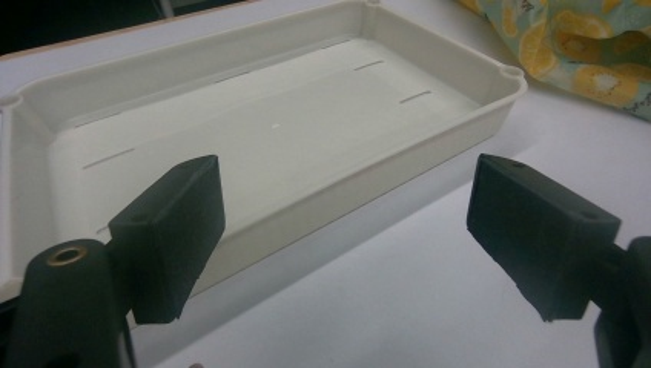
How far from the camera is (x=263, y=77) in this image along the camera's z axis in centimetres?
30.4

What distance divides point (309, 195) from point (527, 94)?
23.9 cm

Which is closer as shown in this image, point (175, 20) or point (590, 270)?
point (590, 270)

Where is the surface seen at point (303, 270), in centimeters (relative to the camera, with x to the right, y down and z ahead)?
(-1.1, 4.7, 17.7)

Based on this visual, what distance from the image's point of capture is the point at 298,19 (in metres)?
0.317

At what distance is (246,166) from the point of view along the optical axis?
0.229 meters

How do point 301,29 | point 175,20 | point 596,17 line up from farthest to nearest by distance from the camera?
1. point 175,20
2. point 301,29
3. point 596,17

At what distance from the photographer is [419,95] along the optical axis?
0.284 m

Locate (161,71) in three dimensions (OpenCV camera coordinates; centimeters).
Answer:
(-13.4, -9.3, 27.5)

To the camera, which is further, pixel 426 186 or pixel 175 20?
pixel 175 20

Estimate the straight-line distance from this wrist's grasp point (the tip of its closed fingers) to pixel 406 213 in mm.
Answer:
100

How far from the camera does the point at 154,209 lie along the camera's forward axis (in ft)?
0.238

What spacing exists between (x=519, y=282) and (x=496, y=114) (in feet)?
0.552

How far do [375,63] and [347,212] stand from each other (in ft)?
0.600

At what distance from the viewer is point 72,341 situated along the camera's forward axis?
4.7 cm

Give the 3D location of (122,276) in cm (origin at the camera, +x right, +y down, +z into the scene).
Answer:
(-4.2, 1.9, 6.8)

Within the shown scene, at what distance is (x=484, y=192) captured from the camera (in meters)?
0.096

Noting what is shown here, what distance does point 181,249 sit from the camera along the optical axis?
0.079 meters

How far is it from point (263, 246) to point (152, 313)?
0.100 meters

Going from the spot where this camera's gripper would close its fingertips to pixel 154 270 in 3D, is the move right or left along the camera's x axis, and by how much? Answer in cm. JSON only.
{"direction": "left", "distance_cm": 4.7}

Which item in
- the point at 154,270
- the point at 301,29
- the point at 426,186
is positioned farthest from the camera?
the point at 301,29

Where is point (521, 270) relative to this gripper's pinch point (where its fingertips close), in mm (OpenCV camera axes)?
(40, 16, -28)

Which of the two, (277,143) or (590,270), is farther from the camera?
(277,143)

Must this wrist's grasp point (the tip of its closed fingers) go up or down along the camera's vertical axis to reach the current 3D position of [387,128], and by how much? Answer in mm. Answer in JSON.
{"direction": "up", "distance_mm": 49}

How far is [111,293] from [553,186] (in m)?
0.098

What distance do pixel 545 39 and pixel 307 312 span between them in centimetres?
28.5

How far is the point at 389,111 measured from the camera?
27.1cm
